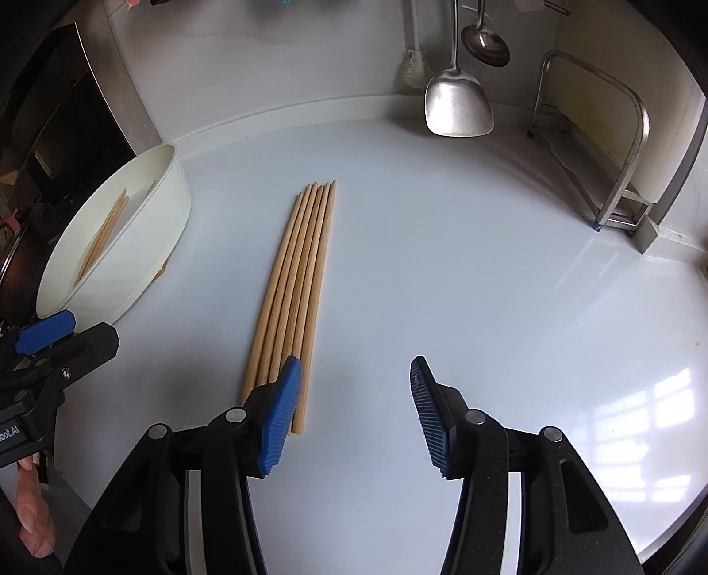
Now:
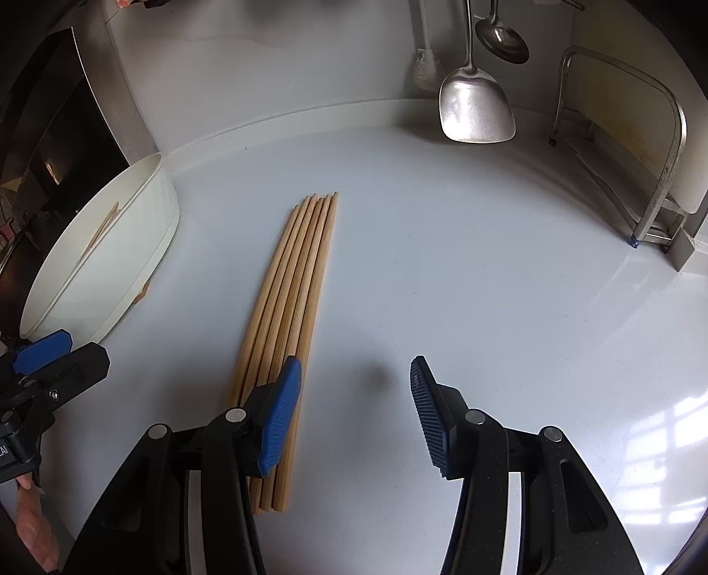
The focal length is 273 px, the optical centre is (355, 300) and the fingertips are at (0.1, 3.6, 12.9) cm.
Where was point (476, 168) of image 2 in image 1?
[459, 160]
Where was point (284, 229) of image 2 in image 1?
[290, 217]
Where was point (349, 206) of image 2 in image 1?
[347, 196]
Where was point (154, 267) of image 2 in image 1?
[170, 251]
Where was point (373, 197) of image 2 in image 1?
[366, 186]
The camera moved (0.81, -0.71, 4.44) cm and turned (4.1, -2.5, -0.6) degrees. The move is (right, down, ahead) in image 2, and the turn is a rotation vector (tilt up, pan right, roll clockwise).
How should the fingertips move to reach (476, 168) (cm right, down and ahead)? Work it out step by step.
In image 1: (459, 160)
Lens distortion: too large to triangulate
Estimated depth: about 24.2 cm
Right of the camera: about 12.8 cm
Down from the camera: about -13.9 cm
Offset = (right, down, depth) - fingertips = (12.8, -13.9, 24.2) - (0.1, 3.6, 12.9) = (12.7, -17.5, 11.3) cm
Between the fingers? no
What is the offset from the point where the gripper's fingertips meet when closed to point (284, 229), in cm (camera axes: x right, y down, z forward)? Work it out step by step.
In image 1: (290, 217)
Lens distortion: small
Without the rotation = (290, 217) rotated by (-4.1, 2.5, 0.6) degrees = (304, 238)
Shift in x = 304 - 284 = 20 px
Pixels from centre = 304 - 355 = -51 px
Depth = (focal length * move right - pixels from centre * move ahead) / shift = (273 * 0.81 - (-51) * 4.44) / 20 = (221.13 - (-226.44)) / 20 = 447.57 / 20 = 22.4 cm
Right of the camera: about -6.1 cm
Down from the camera: about -6.1 cm
Offset = (right, down, depth) - fingertips = (-6.1, -6.1, 22.4) - (0.1, 3.6, 12.9) = (-6.2, -9.7, 9.5) cm
Between the fingers? no
